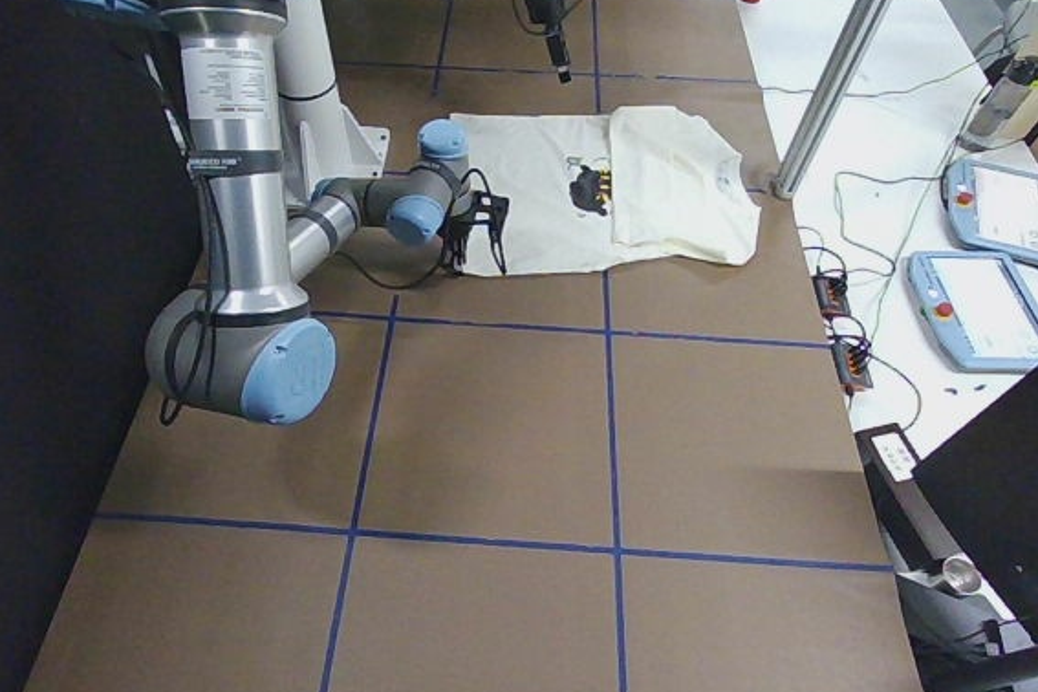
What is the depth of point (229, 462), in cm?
108.8
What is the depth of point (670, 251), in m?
1.341
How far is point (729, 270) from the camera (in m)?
1.319
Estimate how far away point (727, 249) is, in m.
1.332
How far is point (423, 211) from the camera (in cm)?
97.7
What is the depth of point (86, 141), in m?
1.011
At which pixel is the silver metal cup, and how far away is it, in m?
(960, 570), 1.069 m
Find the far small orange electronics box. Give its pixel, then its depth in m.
(830, 290), 1.382 m
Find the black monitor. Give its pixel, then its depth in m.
(1000, 484), 0.869 m
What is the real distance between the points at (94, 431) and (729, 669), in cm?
102.8
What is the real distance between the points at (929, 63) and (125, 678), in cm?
236.3
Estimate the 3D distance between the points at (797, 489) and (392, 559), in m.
0.636
